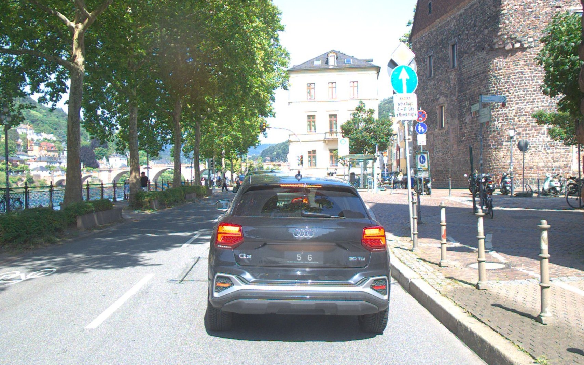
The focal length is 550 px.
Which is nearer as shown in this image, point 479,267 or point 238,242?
point 238,242

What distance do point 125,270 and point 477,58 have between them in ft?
127

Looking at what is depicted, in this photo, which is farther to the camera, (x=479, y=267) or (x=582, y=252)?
(x=582, y=252)

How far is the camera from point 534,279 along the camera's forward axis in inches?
271

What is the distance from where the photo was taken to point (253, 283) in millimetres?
4921

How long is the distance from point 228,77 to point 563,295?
30.1 meters

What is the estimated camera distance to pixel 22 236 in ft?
41.0

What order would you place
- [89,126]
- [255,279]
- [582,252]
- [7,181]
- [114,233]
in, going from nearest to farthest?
[255,279], [582,252], [114,233], [7,181], [89,126]

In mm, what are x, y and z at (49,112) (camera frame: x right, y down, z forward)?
(-13045, -3590, 29437)

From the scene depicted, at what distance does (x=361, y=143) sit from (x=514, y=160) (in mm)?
11194

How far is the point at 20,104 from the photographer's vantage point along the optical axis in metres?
22.4

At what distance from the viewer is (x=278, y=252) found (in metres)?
4.91

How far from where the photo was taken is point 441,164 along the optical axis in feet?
161

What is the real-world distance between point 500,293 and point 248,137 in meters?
72.0

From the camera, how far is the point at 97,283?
8.04 metres

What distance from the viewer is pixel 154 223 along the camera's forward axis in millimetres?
19325

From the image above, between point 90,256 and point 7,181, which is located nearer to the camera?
point 90,256

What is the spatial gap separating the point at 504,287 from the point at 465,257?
2.20 m

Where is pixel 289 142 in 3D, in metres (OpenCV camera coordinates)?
(-0.35, -4.81, 69.55)

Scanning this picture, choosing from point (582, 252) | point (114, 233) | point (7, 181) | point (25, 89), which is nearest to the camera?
point (582, 252)

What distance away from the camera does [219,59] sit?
111ft

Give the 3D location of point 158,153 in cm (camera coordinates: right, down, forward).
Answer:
(-1182, -243, 4875)

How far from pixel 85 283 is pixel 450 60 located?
43665mm
